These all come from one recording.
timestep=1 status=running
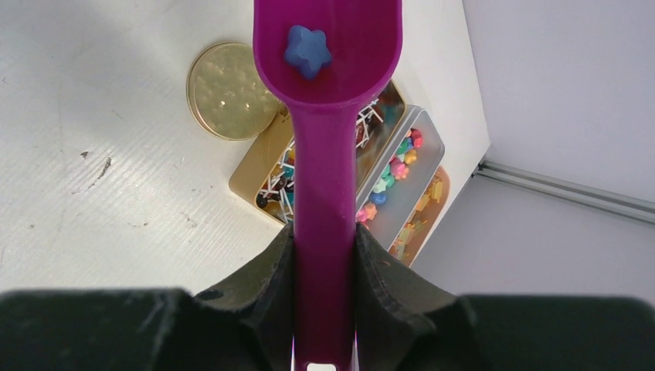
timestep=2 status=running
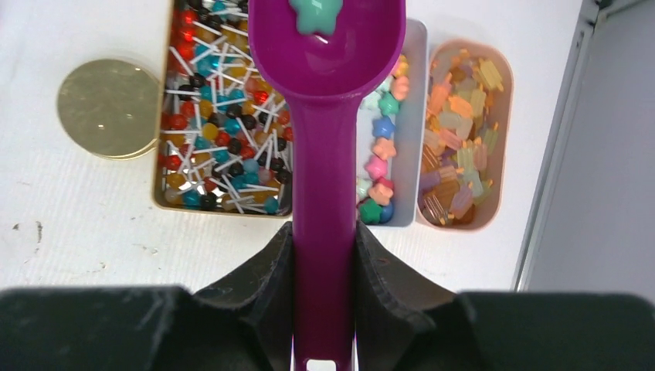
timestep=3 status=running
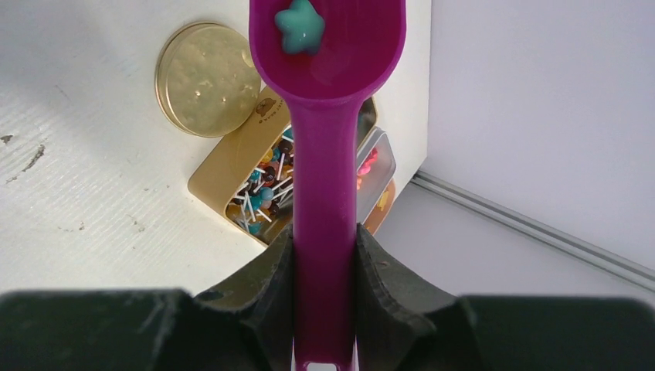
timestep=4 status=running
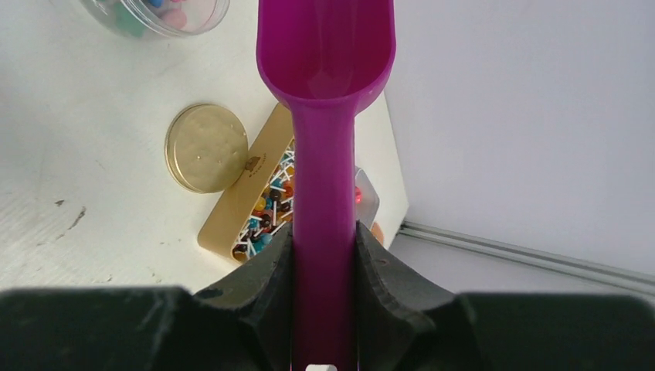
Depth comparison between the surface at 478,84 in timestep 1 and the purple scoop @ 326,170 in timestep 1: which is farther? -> surface at 478,84 in timestep 1
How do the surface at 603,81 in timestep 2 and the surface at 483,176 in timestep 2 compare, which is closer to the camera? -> surface at 483,176 in timestep 2
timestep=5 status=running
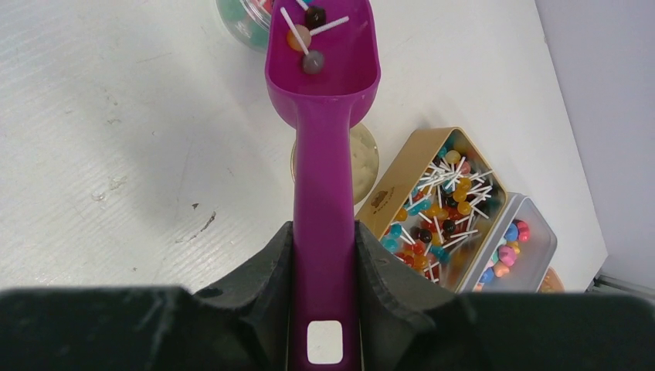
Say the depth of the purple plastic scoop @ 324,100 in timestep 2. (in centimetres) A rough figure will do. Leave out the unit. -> 11
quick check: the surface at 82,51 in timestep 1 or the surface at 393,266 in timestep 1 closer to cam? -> surface at 393,266 in timestep 1
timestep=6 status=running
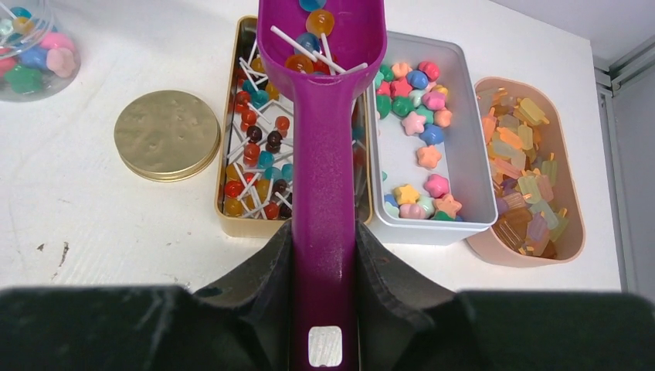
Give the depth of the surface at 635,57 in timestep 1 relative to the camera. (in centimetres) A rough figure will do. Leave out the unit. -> 40
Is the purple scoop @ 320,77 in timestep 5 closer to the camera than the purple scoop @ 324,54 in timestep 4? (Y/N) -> N.
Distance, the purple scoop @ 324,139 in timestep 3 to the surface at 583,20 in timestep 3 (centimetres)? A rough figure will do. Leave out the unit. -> 43
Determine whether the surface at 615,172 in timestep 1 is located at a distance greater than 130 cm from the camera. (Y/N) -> N.
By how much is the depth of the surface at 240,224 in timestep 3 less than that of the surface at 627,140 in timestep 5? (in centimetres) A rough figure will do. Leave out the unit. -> 12
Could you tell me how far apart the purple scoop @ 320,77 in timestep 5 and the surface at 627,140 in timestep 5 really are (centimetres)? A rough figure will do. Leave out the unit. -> 48
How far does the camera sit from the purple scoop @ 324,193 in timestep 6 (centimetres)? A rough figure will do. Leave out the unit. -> 12
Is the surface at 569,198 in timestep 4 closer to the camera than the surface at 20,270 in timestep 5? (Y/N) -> N.
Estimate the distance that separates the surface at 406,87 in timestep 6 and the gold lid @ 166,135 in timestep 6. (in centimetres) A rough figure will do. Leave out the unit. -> 24
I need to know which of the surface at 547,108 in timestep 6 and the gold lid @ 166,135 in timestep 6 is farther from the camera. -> surface at 547,108 in timestep 6
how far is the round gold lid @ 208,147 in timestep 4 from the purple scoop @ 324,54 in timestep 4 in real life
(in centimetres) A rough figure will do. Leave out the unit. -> 20
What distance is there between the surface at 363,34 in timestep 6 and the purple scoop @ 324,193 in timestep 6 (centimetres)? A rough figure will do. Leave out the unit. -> 9
